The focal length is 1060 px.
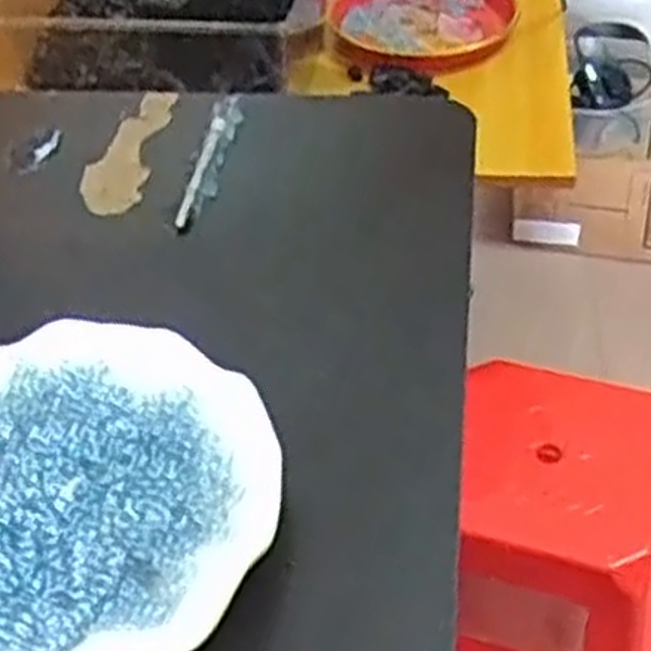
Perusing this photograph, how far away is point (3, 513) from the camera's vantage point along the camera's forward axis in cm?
39.9

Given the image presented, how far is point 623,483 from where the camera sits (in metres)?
0.980

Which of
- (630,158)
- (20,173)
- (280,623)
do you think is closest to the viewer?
(280,623)

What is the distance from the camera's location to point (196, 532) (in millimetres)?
394

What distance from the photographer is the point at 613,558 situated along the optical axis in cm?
92.9

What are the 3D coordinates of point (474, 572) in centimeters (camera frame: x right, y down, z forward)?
(14.0, 23.2, 98.3)

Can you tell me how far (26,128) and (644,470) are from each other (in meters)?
0.646

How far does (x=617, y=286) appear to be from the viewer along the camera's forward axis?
5.354 ft

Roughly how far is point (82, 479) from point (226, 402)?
6.4cm

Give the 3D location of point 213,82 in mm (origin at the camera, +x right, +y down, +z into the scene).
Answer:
(-105, -229, 1015)

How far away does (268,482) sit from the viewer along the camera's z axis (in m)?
0.405

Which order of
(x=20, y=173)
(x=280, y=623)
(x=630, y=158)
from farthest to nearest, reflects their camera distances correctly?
1. (x=630, y=158)
2. (x=20, y=173)
3. (x=280, y=623)

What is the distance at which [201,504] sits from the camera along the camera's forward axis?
1.318 feet

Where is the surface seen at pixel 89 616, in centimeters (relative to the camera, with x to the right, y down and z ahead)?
(-8.1, 10.0, 37.2)

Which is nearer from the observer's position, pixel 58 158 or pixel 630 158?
pixel 58 158

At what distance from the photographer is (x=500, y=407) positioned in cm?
103.4

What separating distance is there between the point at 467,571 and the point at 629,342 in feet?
2.719

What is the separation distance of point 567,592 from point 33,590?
679mm

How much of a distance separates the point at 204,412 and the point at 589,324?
1351mm

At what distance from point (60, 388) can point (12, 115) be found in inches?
10.39

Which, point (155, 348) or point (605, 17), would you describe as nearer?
point (155, 348)

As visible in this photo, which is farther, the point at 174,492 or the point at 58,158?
the point at 58,158

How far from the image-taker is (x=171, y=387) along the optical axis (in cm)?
44.9
